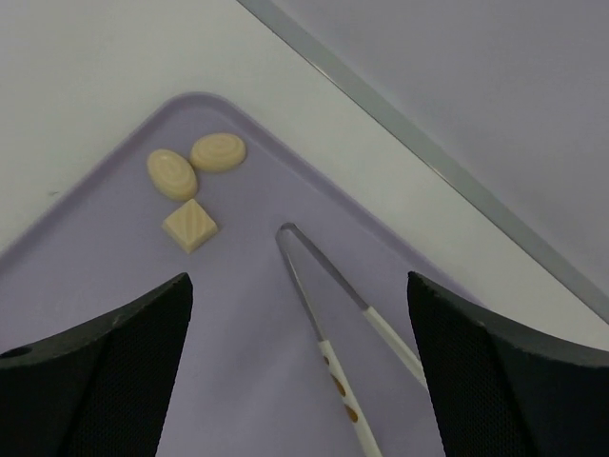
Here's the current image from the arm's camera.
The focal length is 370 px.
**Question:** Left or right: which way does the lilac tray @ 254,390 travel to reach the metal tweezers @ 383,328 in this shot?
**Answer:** right

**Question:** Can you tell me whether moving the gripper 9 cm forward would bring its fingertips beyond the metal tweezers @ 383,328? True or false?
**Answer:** true

